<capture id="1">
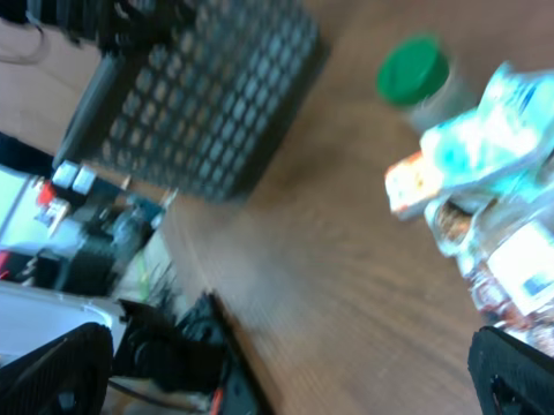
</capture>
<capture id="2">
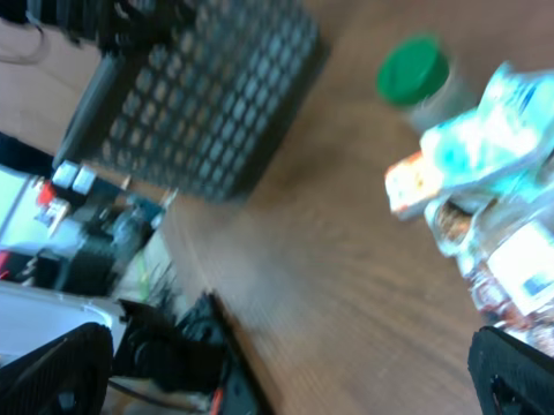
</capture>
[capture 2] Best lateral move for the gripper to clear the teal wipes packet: left.
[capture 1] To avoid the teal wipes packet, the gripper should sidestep left.
